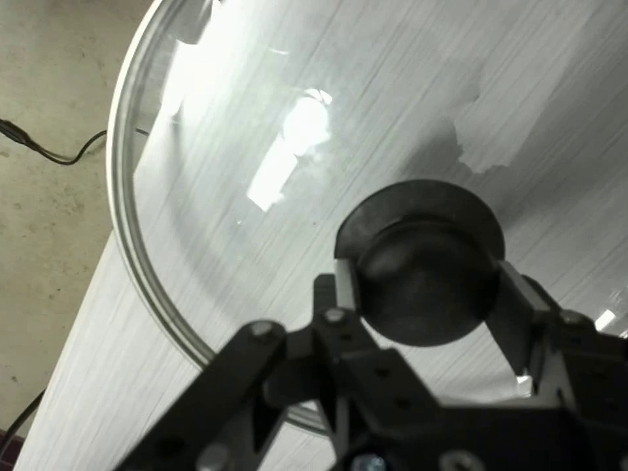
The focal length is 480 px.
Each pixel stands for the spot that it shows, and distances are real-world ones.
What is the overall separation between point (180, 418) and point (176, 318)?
0.138 m

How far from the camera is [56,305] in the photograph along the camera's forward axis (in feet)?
5.122

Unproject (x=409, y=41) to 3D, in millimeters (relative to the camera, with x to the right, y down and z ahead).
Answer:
(38, -77, 188)

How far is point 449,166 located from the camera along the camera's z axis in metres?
0.212

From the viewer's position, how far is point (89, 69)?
46.36 inches

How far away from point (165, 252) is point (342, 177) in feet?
0.333

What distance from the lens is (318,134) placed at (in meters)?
0.211

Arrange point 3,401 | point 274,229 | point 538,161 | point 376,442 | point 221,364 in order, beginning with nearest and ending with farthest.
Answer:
point 376,442, point 221,364, point 538,161, point 274,229, point 3,401

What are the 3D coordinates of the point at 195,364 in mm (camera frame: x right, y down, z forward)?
(-56, 61, 230)

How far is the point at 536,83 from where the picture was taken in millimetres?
191

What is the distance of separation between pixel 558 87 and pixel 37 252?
5.150 ft

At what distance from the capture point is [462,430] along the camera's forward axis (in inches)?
3.14

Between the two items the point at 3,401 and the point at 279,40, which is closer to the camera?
the point at 279,40

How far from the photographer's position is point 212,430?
88 millimetres

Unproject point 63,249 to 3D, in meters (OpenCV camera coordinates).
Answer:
(-0.739, 0.042, 1.447)

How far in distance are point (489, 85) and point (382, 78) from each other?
0.044 metres

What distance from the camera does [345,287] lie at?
0.144 m

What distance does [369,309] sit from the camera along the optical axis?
15.2cm

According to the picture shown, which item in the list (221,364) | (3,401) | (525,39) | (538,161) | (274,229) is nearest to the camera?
(221,364)

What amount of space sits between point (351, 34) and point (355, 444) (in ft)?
0.505

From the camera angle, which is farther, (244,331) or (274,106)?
(274,106)

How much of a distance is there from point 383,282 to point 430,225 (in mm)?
22

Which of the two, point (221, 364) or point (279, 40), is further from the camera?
point (279, 40)
